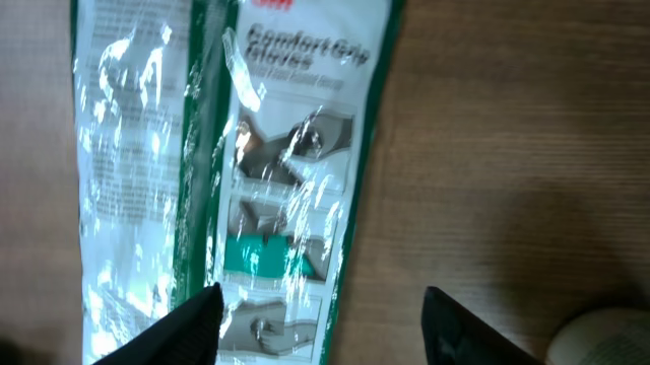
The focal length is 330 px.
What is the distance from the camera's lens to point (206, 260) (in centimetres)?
17.6

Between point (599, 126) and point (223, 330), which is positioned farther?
point (223, 330)

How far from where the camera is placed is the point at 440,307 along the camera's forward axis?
0.264 feet

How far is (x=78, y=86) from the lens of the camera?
15.8 centimetres

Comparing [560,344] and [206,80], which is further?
[560,344]

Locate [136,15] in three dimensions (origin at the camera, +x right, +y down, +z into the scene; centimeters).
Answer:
(-8.4, -7.6, 14.8)

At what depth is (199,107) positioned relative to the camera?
0.157 meters

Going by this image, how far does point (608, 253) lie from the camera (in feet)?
0.544

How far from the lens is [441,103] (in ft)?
0.500

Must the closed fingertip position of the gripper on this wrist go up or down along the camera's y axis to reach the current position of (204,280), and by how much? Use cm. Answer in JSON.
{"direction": "down", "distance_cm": 1.9}

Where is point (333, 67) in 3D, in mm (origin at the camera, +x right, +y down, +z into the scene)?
(5, -52, 150)

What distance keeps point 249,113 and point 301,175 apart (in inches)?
1.54

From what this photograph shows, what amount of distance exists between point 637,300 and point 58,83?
0.314m

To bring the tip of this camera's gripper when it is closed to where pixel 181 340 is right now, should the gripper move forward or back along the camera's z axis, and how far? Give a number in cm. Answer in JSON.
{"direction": "back", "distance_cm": 2.6}

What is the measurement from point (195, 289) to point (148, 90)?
10.7 centimetres

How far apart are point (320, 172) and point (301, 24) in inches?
2.69

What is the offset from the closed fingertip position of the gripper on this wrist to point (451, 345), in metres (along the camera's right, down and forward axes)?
(0.030, 0.003, -0.020)

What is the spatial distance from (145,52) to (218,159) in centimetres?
6.0

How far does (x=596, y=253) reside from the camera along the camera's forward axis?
0.545ft

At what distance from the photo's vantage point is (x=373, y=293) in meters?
0.178

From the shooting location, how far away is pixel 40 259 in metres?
0.183

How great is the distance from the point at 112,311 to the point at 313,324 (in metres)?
0.117

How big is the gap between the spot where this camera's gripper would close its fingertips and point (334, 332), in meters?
0.103

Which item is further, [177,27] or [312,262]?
[312,262]

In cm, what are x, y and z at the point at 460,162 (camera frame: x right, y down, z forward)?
(6.7, -0.9, 15.8)
